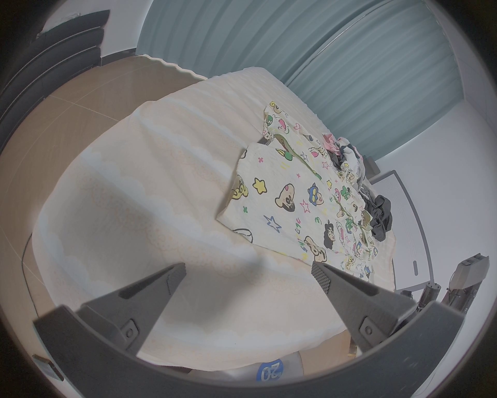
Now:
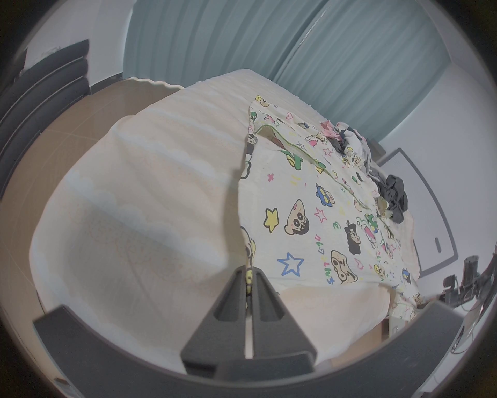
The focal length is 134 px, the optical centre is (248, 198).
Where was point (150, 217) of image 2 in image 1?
[178, 210]
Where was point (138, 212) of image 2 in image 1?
[167, 203]
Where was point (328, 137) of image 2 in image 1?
[328, 150]
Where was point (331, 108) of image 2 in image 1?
[335, 120]
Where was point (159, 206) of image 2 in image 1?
[186, 200]
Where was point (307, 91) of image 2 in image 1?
[316, 100]
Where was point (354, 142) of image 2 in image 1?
[352, 159]
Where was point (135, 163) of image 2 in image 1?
[162, 156]
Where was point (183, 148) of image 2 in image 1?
[206, 148]
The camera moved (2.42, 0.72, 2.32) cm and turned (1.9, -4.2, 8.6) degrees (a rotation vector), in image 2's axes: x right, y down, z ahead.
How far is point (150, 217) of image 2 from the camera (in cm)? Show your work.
Match in image 1: (178, 210)
Lens distortion: too large to triangulate
Estimated depth ≈ 8.7 cm
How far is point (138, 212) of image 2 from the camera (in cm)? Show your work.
Match in image 1: (167, 203)
Lens distortion: too large to triangulate
Estimated depth ≈ 8.5 cm
